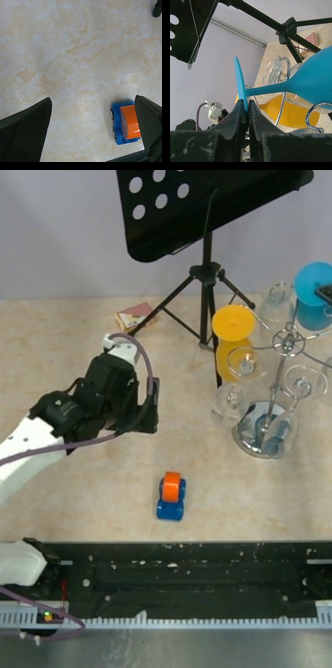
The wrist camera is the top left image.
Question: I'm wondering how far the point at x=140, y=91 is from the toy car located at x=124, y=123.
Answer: 9.5 centimetres

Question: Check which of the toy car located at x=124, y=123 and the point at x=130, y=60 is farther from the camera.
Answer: the point at x=130, y=60

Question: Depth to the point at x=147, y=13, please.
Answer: 30.4 centimetres

